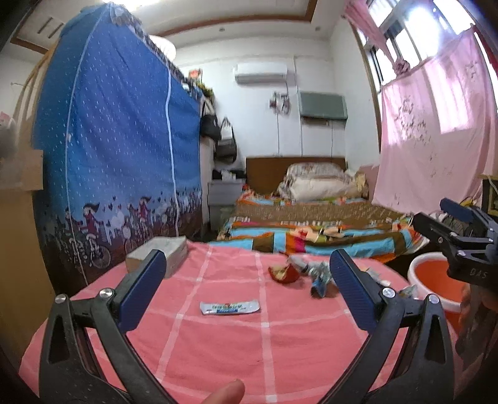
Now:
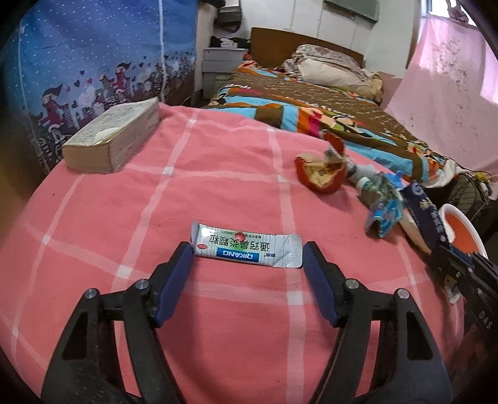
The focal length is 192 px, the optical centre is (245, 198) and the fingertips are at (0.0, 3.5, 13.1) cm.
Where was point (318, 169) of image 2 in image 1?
[279, 271]
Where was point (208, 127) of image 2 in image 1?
[218, 256]
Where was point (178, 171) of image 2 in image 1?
[205, 279]
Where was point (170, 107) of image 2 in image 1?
[193, 244]
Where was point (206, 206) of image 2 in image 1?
[220, 294]
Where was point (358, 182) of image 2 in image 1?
[308, 272]
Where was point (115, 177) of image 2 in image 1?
[167, 280]
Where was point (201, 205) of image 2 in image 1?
[218, 293]
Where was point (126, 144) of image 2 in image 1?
[171, 264]
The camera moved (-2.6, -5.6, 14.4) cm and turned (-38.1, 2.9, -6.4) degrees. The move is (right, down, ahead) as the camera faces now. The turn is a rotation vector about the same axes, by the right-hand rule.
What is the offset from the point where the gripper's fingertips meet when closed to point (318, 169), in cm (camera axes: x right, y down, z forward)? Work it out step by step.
In image 1: (279, 271)
Lens distortion: small
Corrected for the turn = (279, 271) rotated by (38.1, -2.9, 6.4) degrees = (267, 141)
Shift in x = 267 - 318 = -51 px
Pixels from centre = 267 - 245 = 22 px
Depth = (focal length × move right - pixels from centre × move ahead) / shift = (192 × (-2.6) - 22 × 14.4) / (-51) = (-499.2 - 316.8) / (-51) = -816 / (-51) = 16.0 cm
Right of the camera ≈ 6.5 cm
Down from the camera ≈ -2.5 cm
From the fingertips = (right, down, depth) - fingertips = (6.5, -2.5, 16.0) - (0.0, 3.5, 13.1) = (6.5, -6.0, 2.9) cm
Between the fingers? no
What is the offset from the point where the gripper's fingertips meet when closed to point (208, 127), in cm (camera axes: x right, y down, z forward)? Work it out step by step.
In image 1: (218, 256)
Lens distortion: small
Corrected for the turn = (218, 256) rotated by (38.1, -2.9, 6.4) degrees = (208, 119)
Shift in y = 119 - 127 = -8 px, too small to triangulate
Estimated depth ≈ 22.1 cm
Right of the camera ≈ -4.6 cm
Down from the camera ≈ -8.7 cm
From the fingertips = (right, down, depth) - fingertips = (-4.6, -8.7, 22.1) - (0.0, 3.5, 13.1) = (-4.6, -12.2, 9.0) cm
Between the fingers? no
